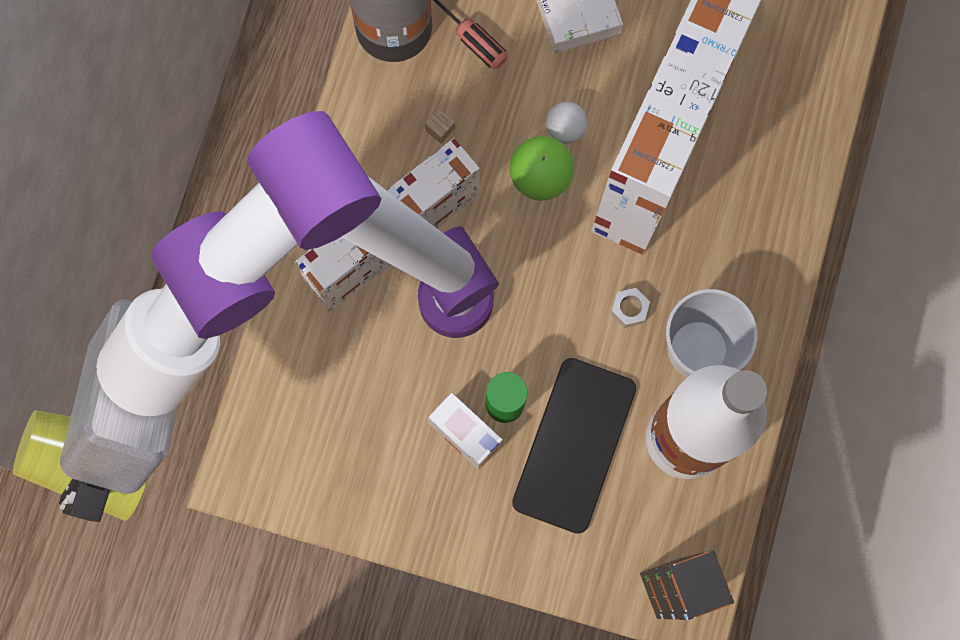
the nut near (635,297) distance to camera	138 cm
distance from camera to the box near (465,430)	132 cm
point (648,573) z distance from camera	128 cm
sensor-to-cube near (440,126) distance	141 cm
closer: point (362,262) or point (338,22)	point (362,262)
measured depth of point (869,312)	199 cm
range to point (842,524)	180 cm
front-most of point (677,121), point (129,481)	point (129,481)
